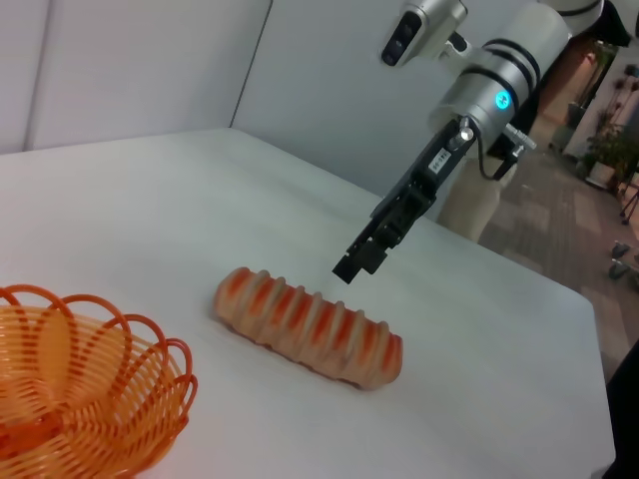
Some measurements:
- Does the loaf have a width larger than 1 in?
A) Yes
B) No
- A)
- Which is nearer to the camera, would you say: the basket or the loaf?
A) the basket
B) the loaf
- A)
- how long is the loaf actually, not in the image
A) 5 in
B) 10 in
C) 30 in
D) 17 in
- A)
